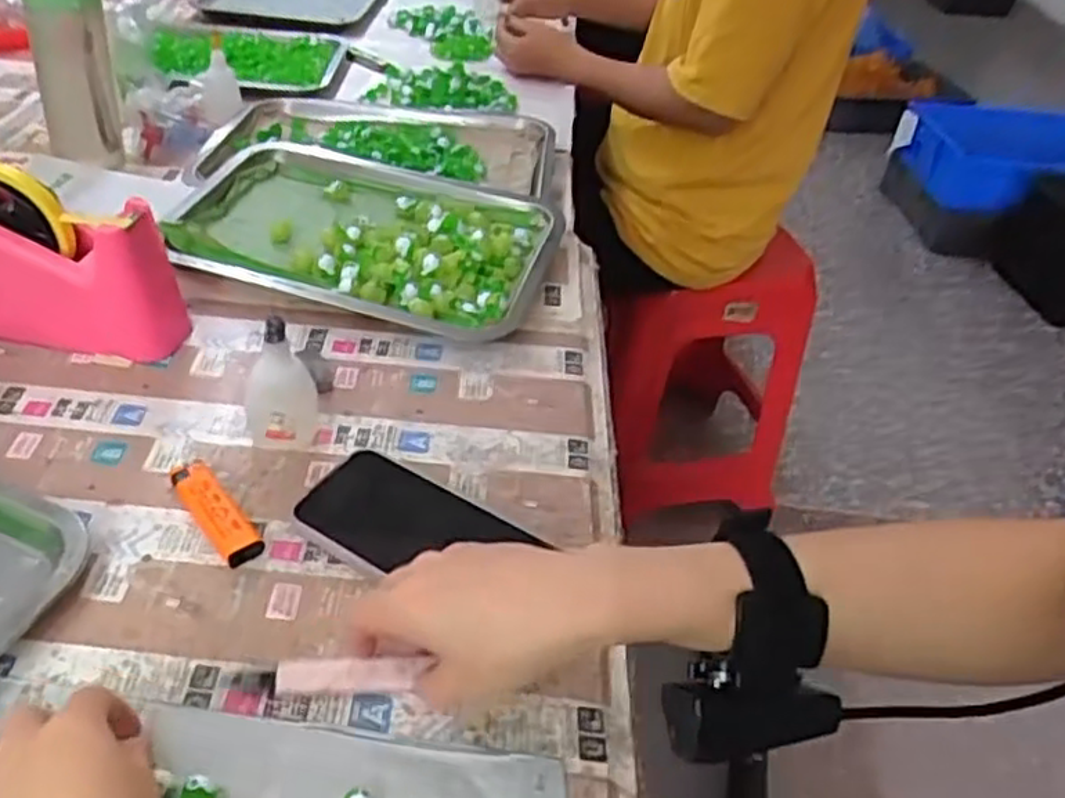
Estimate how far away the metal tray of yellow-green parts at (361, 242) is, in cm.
73.8
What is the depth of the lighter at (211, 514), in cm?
50.6
